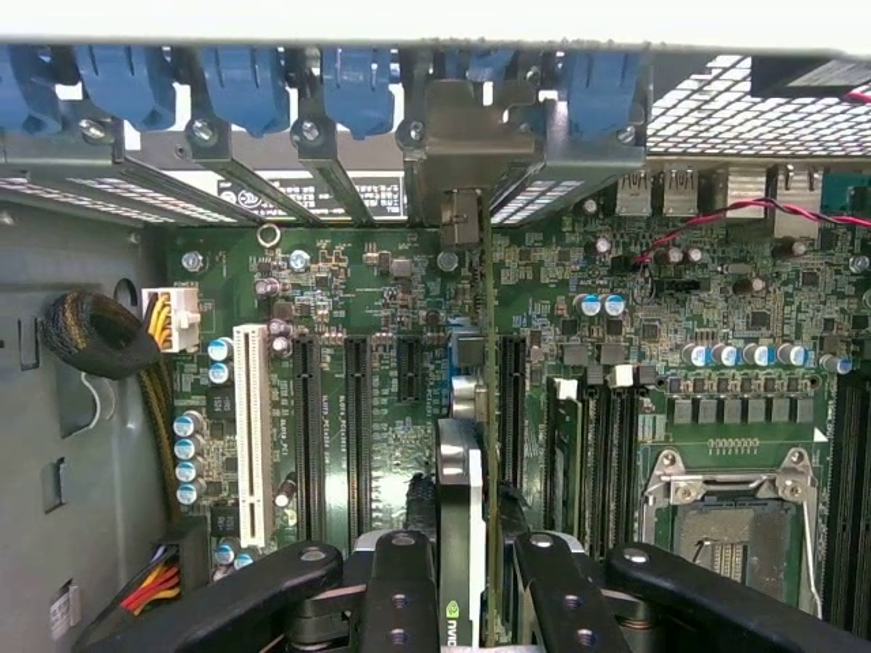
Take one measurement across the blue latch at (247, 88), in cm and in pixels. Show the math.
Real size ≈ 1.2 cm
Edge pixels: (210, 96), (284, 81)
Size in the image = √((284 − 210)² + (96 − 81)²) = 76 px
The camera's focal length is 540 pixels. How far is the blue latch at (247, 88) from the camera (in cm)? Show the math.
Depth = focal length × real size ÷ size in the image = 540 × 1.2 ÷ 76 = 8.5 cm
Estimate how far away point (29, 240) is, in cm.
14.5
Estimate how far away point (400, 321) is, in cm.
21.5
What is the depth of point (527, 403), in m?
0.22
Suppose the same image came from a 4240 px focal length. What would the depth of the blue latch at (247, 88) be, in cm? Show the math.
Depth = focal length × real size ÷ size in the image = 4240 × 1.2 ÷ 76 = 66.9 cm
